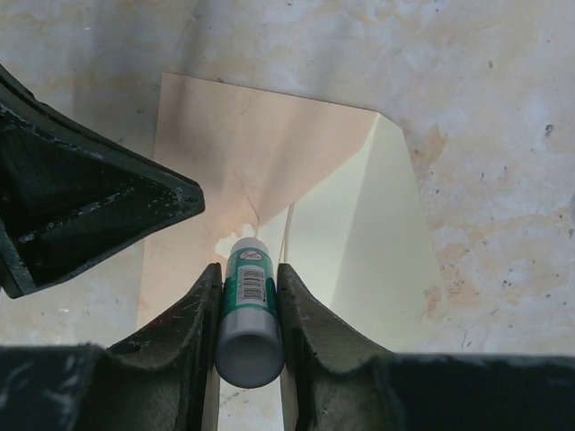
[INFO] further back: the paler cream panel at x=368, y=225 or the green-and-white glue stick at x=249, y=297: The paler cream panel.
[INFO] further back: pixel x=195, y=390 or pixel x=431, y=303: Pixel x=431, y=303.
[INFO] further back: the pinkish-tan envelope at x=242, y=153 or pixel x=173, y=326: The pinkish-tan envelope at x=242, y=153.
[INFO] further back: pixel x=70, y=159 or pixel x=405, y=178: Pixel x=405, y=178.
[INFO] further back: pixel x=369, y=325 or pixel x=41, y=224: Pixel x=369, y=325.
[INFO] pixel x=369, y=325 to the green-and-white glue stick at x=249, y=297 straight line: 132 mm.
